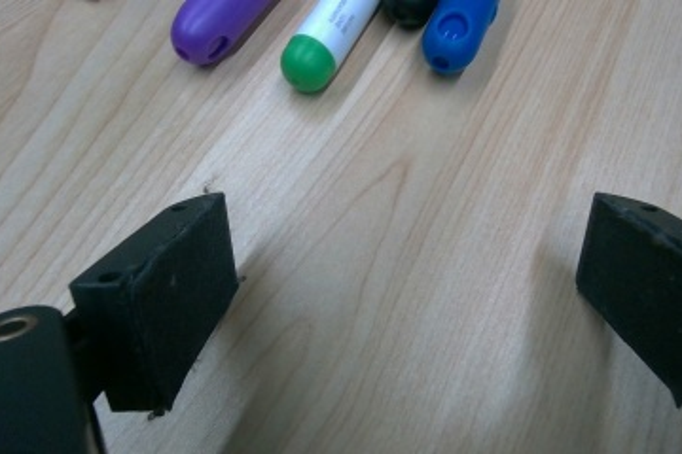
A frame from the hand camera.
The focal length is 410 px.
Exceeds 0.03m in width: the green cap @ x=307, y=61? Yes or no?
Answer:
no
